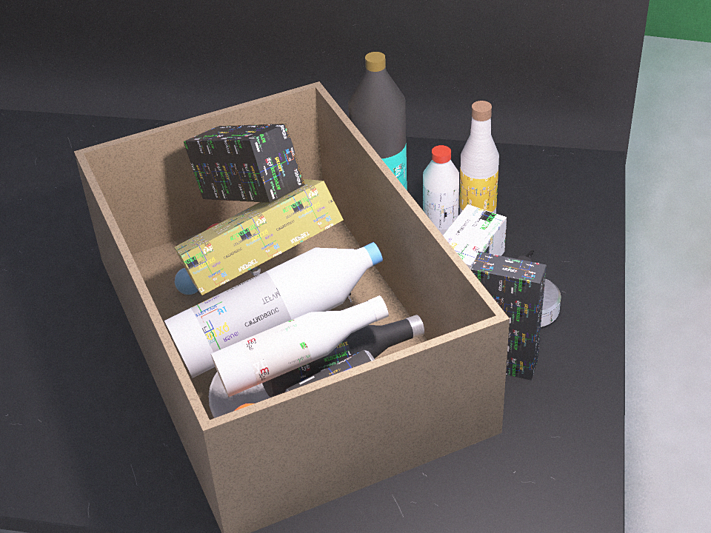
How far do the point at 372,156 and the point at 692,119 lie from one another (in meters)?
2.114

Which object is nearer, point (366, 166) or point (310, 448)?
point (310, 448)

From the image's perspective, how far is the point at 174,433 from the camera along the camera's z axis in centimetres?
158.9

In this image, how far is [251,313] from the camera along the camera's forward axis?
5.092ft

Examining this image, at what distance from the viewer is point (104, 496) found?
4.970 feet

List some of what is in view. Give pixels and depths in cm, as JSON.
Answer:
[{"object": "bottle", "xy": [441, 189], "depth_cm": 180.7}]

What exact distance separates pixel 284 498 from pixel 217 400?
7.43 inches

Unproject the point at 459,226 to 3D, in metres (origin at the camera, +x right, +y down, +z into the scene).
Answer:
(0.161, -0.061, 1.778)

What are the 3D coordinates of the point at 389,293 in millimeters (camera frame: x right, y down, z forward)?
(52, 42, 1774)

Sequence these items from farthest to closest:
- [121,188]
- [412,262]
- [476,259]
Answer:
[121,188] > [412,262] > [476,259]

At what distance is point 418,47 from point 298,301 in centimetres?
67.9

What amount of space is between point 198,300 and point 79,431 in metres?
0.289

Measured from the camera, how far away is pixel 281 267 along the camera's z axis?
5.204 feet

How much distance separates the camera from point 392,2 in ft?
6.548

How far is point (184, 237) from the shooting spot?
1892 millimetres

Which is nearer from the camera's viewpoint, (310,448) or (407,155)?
(310,448)

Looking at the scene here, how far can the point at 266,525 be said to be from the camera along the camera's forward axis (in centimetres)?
146.8

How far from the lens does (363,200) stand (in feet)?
5.816
